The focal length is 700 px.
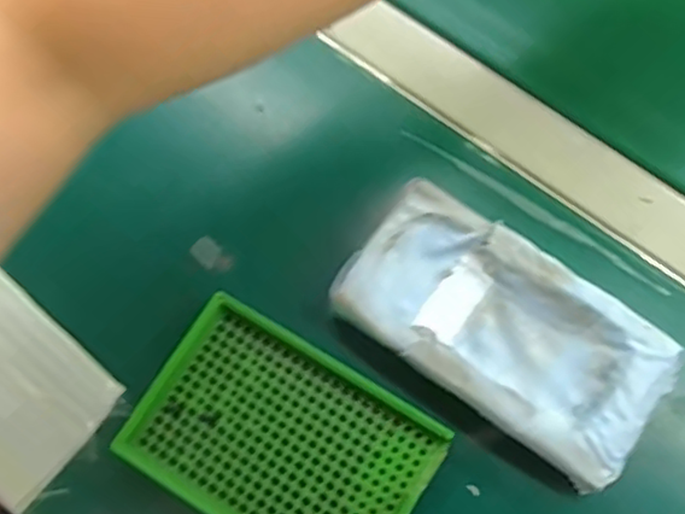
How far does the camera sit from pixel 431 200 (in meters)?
0.355

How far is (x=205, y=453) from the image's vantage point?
0.352 metres

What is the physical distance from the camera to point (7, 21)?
0.263 metres

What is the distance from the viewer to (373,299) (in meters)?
0.348

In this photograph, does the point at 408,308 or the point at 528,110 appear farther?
the point at 528,110

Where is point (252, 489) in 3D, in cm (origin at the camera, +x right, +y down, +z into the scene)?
(-4.2, 11.3, 34.3)

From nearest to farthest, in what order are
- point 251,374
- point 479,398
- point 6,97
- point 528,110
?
point 6,97, point 479,398, point 251,374, point 528,110

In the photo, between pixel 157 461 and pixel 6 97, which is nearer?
pixel 6 97

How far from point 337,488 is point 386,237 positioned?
0.409 ft

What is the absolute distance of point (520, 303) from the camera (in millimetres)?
348

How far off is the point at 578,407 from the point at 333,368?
121 mm

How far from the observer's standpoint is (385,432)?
1.125ft

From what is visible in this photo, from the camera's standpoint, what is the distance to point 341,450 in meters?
0.343

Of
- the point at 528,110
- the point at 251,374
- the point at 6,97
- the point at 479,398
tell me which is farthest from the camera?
the point at 528,110

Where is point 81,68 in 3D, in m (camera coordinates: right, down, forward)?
(-0.097, -0.071, 0.281)

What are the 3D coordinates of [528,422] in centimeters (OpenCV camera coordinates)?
(8.7, 7.8, 31.9)

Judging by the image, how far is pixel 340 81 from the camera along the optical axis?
1.366 feet

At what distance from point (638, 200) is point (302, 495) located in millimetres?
234

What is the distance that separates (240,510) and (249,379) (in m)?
0.063

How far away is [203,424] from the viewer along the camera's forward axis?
13.99 inches

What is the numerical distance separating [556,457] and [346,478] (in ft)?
0.330

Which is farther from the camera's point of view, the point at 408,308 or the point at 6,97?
the point at 408,308

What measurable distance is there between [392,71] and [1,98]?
0.701 feet
